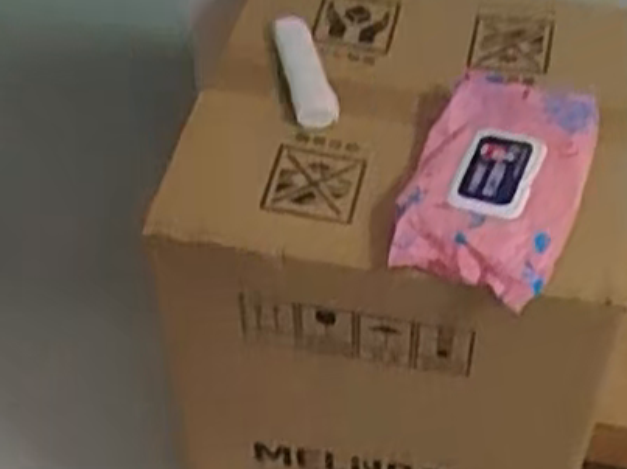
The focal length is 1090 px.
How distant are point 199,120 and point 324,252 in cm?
18.7

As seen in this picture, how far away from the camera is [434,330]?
2.933 feet

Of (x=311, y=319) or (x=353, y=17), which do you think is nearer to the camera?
(x=311, y=319)

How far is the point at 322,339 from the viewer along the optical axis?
0.950 meters

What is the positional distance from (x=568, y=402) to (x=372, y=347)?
195mm

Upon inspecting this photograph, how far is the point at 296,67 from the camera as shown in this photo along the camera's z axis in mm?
948

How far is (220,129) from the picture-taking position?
97.3 cm

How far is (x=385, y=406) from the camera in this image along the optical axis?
1051mm

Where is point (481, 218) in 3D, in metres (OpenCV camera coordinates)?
(0.131, -0.013, 0.843)

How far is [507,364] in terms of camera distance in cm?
92.3

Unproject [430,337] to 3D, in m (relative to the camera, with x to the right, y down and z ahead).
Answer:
(0.098, 0.086, 0.906)

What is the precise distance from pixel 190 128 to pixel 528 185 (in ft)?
0.996

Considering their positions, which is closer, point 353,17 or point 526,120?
point 526,120

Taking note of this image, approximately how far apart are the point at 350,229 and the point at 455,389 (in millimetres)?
186

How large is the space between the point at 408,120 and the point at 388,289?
0.207m

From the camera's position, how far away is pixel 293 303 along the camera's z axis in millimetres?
926

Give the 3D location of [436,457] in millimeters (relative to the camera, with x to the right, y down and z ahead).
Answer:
(121, 220, 1061)

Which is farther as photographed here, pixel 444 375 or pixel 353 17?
pixel 353 17

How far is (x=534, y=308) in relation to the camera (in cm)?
84.3

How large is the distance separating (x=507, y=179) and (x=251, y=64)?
26.4cm

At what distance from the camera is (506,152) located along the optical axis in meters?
0.881
